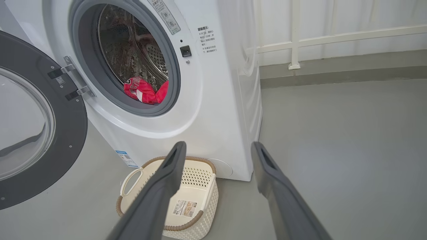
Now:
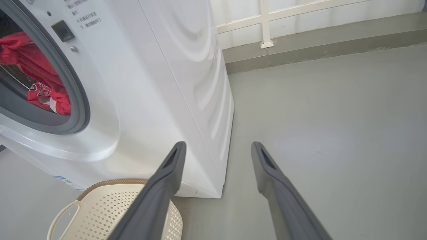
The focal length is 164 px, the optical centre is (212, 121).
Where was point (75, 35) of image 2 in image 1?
[192, 54]
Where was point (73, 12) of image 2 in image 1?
[202, 44]
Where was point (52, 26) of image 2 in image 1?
[180, 48]
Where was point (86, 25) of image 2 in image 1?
[207, 51]
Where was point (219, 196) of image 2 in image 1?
[249, 179]
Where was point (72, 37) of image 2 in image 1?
[190, 55]
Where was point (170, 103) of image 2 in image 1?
[236, 100]
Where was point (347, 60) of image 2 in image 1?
[367, 86]
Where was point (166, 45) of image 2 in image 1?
[238, 65]
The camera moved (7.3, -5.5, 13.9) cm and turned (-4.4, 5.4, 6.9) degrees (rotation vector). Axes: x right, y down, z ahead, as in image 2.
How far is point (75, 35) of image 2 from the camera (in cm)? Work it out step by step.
In image 1: (192, 54)
Lens distortion: too large to triangulate
Estimated depth ≈ 19.1 cm
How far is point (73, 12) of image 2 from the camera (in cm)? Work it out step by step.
In image 1: (202, 44)
Lens distortion: too large to triangulate
Estimated depth ≈ 15.6 cm
